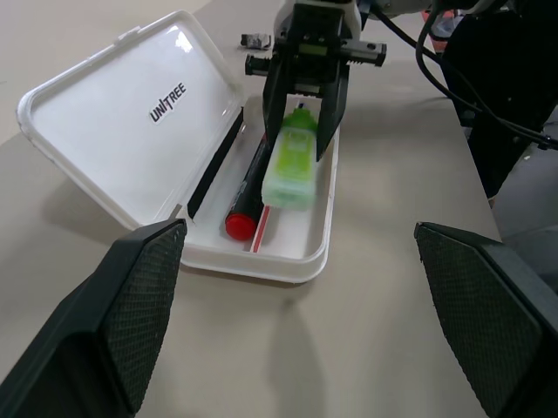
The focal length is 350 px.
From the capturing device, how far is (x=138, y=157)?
18.2cm

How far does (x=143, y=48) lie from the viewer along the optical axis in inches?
8.26

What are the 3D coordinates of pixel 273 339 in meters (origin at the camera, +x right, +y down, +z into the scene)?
(-0.002, 0.057, 0.151)

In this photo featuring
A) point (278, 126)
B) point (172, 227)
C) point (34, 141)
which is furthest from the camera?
point (278, 126)

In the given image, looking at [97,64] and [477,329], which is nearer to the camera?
[477,329]

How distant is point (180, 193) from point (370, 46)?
5.95 inches

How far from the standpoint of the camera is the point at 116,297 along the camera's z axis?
0.06m

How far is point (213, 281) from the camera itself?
17.4cm

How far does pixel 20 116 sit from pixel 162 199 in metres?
0.07

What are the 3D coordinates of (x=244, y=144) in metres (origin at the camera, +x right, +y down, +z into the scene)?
(-0.025, -0.049, 0.259)

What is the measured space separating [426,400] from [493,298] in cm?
8.4

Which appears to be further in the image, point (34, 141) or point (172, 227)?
point (34, 141)

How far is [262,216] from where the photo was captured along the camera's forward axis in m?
0.18

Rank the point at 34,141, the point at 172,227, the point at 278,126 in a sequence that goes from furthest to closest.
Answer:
the point at 278,126
the point at 34,141
the point at 172,227

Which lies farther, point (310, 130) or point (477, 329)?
point (310, 130)

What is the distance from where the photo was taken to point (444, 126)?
0.29 m

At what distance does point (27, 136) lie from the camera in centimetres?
13.5

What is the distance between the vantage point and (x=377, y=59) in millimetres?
217

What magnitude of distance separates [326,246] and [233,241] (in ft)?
0.17

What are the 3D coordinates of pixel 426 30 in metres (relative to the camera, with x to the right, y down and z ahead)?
(0.133, -0.162, 0.304)

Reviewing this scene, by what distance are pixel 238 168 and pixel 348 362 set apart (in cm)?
14.4

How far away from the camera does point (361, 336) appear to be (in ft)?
0.50
